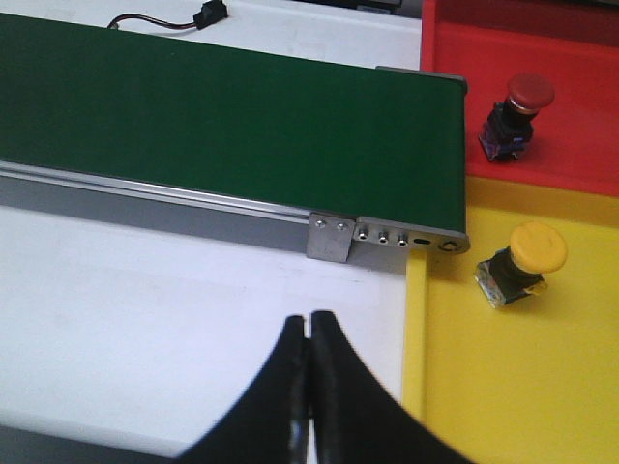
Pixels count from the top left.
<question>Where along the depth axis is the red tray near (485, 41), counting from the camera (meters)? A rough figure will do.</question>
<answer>Approx. 0.54 meters</answer>
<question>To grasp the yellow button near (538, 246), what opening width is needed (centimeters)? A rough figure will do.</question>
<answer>Approx. 4 centimeters</answer>
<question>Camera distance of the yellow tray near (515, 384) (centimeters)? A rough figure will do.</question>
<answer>Approx. 35 centimeters</answer>
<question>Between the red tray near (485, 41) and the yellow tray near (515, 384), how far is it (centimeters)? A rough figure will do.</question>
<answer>Approx. 38 centimeters</answer>
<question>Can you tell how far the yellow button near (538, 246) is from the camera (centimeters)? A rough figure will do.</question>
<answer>Approx. 33 centimeters</answer>
